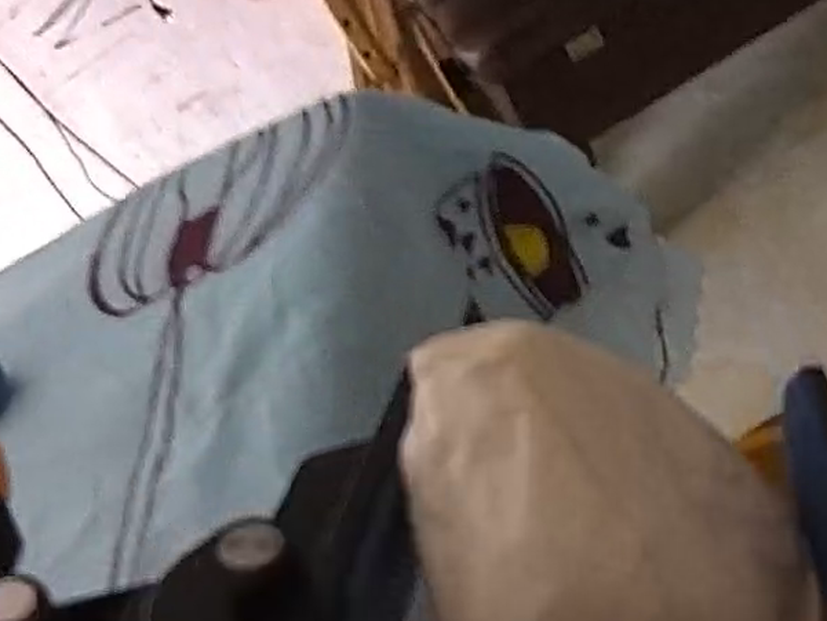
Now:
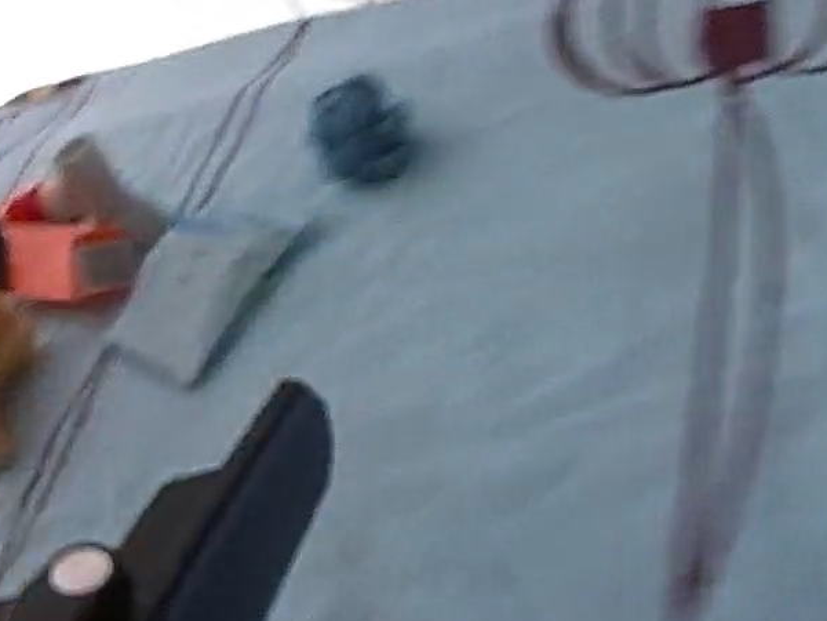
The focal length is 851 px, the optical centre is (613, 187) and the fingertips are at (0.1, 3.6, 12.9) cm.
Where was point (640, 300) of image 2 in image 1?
[100, 482]
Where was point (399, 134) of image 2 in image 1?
out of view
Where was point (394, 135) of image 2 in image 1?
out of view
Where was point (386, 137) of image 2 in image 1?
out of view
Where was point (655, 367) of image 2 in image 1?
[97, 533]
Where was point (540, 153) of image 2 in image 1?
[73, 376]
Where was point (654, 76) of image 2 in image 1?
[137, 296]
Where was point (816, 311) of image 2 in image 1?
[178, 475]
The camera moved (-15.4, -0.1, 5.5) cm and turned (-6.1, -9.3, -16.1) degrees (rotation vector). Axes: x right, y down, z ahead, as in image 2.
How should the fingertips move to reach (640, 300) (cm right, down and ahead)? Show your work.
Match in image 1: (100, 482)
Lens distortion: too large to triangulate
Estimated depth ≈ 20.8 cm
Right of the camera = (x − centre x) × depth / focal length = (640 − 613) × 20.8 / 851 = 0.7 cm
Down from the camera = (y − centre y) × depth / focal length = (300 − 187) × 20.8 / 851 = 2.8 cm
From the fingertips = (right, down, depth) − fingertips = (0.7, 2.8, 20.8) − (0.1, 3.6, 12.9) = (0.6, -0.8, 7.9) cm
Would the fingertips close on that exact spot? no
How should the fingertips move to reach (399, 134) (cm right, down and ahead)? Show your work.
Match in image 1: out of view, so can't triangulate
Estimated depth ≈ 27.4 cm
Right of the camera ≈ -7.1 cm
Down from the camera ≈ -1.7 cm
From the fingertips = (right, down, depth) − fingertips = (-7.1, -1.7, 27.4) − (0.1, 3.6, 12.9) = (-7.2, -5.3, 14.5) cm
Would the fingertips close on that exact spot? no
